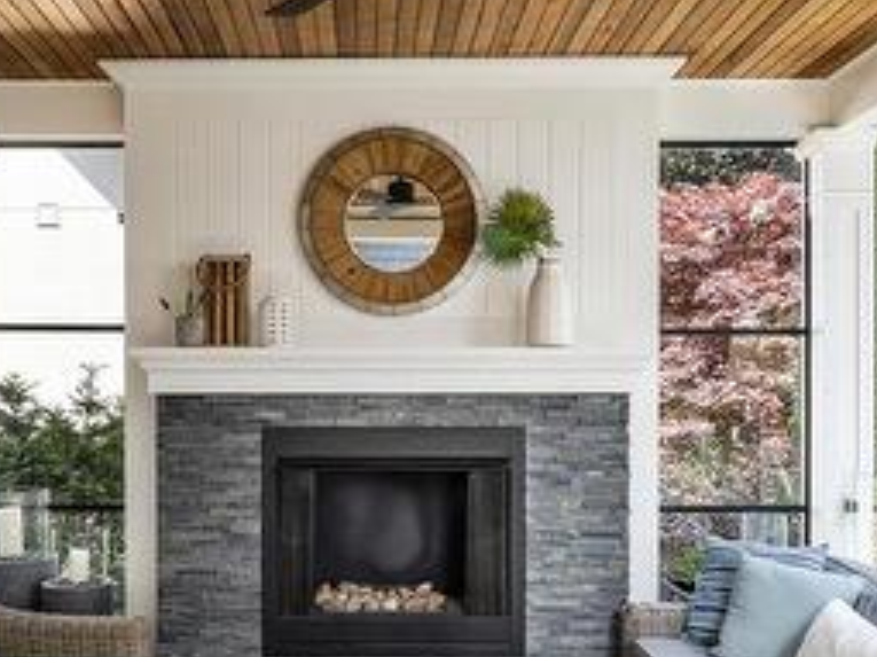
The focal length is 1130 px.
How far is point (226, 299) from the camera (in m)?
4.492
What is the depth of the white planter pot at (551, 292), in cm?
443.4
